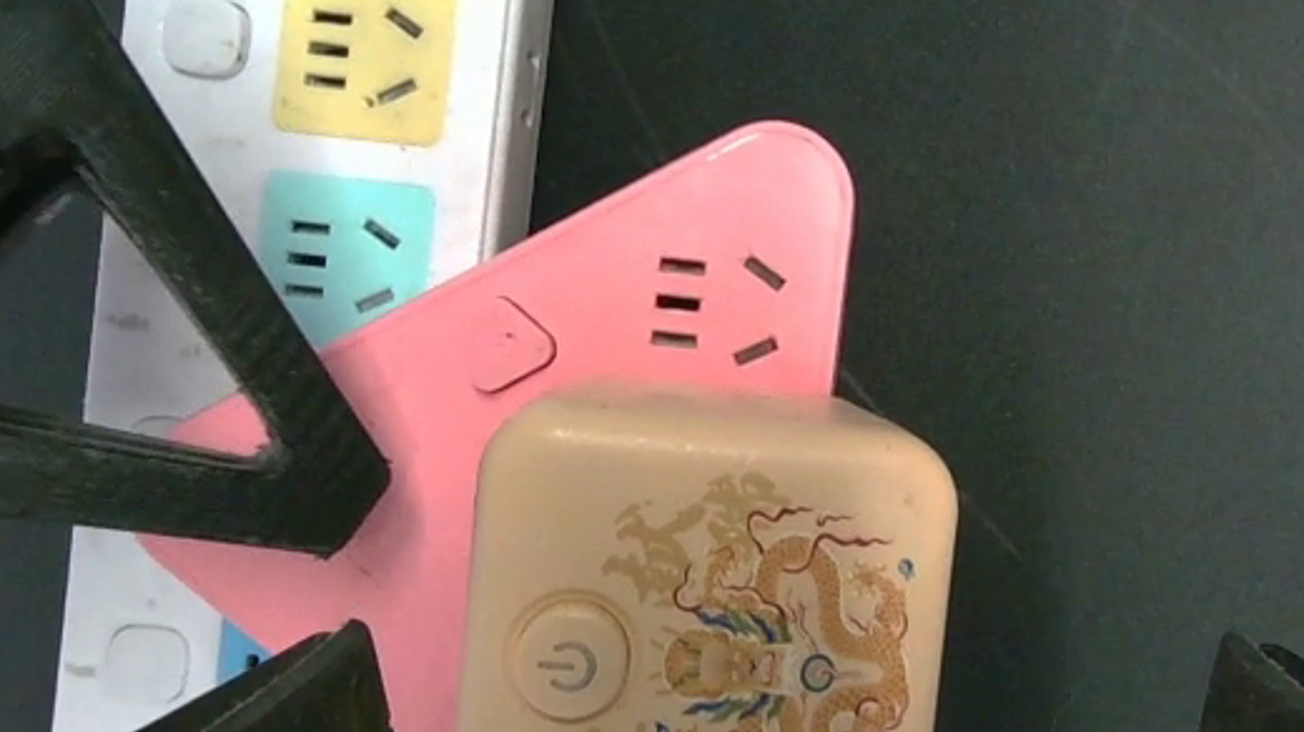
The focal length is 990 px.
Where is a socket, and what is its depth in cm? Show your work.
Pixel: (367, 33)
Opposite edges: (281, 44), (450, 63)
Span in the image = √((450 − 281)² + (63 − 44)²) = 170 px
Actual span ≈ 3.4 cm
Depth = focal length × actual span / span in the image = 990 × 3.4 / 170 = 19.8 cm
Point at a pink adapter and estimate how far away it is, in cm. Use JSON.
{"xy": [700, 279], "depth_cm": 16.9}
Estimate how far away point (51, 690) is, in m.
0.27
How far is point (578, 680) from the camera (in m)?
0.11
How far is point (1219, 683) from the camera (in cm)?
9.1
